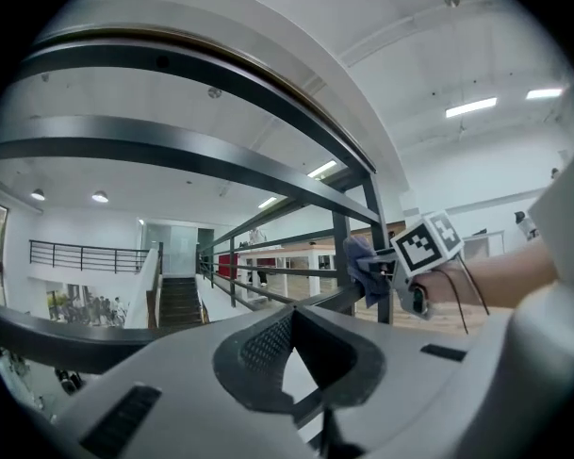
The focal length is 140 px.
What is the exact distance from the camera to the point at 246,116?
282.9cm

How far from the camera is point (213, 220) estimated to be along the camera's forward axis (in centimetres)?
636.6

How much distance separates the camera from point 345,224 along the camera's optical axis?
0.579 m

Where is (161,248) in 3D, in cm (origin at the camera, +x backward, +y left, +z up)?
(-463.8, 494.5, -68.6)

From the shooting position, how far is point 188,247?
6827mm

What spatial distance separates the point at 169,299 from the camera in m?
3.744

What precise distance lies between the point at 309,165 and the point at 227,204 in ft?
14.349

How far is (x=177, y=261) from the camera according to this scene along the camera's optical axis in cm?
630.0

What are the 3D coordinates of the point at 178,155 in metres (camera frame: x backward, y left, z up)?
(-0.215, 0.199, 0.136)

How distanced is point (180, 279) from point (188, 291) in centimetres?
75.6

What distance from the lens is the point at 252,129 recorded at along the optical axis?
3.230m

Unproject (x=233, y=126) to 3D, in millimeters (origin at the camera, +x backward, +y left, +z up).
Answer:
(-3095, 1363, 2587)

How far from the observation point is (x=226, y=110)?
8.588ft

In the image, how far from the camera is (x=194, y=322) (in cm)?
340.3
